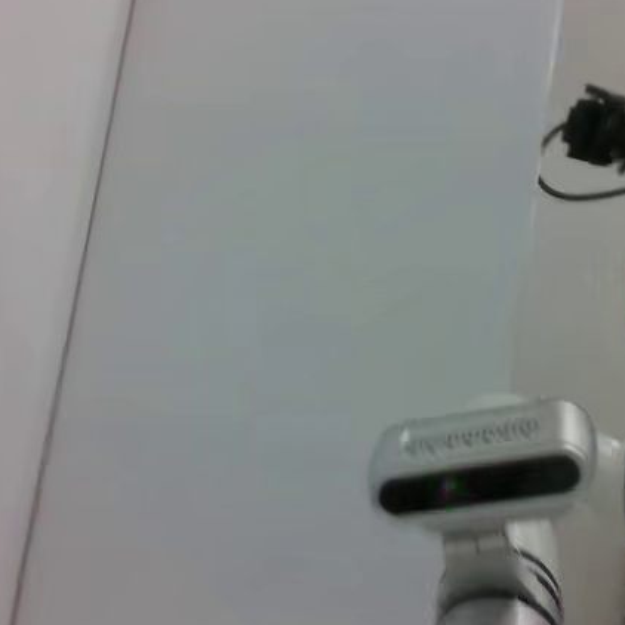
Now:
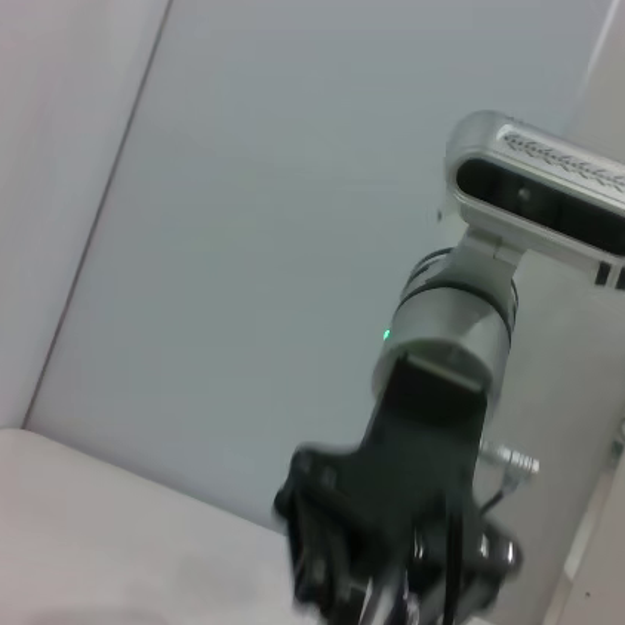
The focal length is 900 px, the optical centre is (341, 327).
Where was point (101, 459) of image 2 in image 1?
out of view
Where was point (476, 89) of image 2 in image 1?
[418, 316]
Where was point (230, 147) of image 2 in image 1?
[167, 426]
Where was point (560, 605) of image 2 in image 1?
out of view
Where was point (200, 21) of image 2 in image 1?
[113, 301]
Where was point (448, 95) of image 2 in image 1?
[390, 328]
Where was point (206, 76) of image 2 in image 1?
[129, 356]
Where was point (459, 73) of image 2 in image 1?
[397, 303]
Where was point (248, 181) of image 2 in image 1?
[192, 460]
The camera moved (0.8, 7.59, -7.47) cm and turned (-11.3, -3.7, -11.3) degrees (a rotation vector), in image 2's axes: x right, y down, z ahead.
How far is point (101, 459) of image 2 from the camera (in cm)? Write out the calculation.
Match in image 1: out of view, so can't triangulate
Estimated depth ≈ 84.9 cm
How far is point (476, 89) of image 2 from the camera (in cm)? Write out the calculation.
Match in image 1: (418, 316)
Lens distortion: small
With the camera's turn undone = (418, 316) rotated by (11.3, 3.7, 11.3) degrees = (497, 158)
Shift in y = 158 − 89 = 69 px
Pixels from centre = 158 − 327 = -169 px
Depth = (focal length × move down − pixels from centre × move ahead) / shift = (900 × 7.59 − (-169) × (-7.47)) / 69 = (6831 − 1262.43) / 69 = 5568.57 / 69 = 80.7 cm
